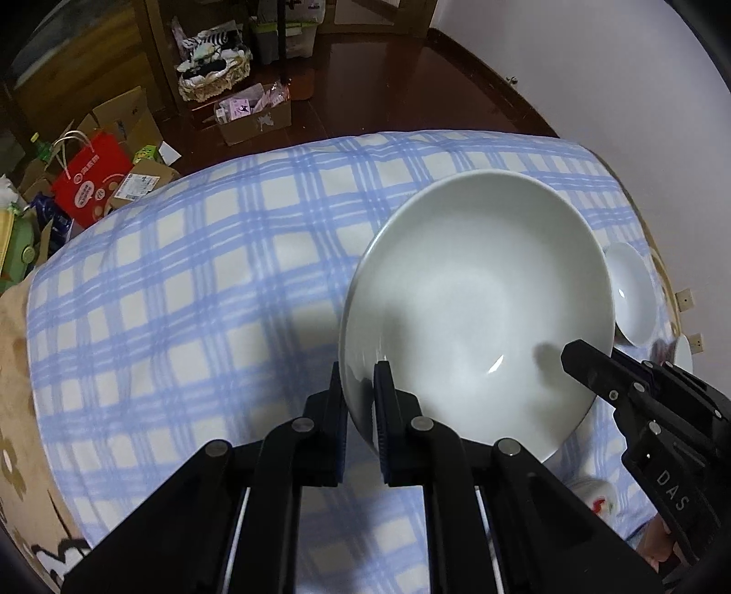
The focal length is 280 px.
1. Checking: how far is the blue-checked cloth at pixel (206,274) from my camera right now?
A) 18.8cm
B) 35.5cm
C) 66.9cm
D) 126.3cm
A
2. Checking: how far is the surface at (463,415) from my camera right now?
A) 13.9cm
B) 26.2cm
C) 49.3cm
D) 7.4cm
A
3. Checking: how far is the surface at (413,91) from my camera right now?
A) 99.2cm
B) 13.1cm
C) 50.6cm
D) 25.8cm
A
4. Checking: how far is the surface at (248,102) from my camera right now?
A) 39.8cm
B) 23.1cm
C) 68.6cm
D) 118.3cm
C
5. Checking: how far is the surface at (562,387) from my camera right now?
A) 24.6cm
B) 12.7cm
B
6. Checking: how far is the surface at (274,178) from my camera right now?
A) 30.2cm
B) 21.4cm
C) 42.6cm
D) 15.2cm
B
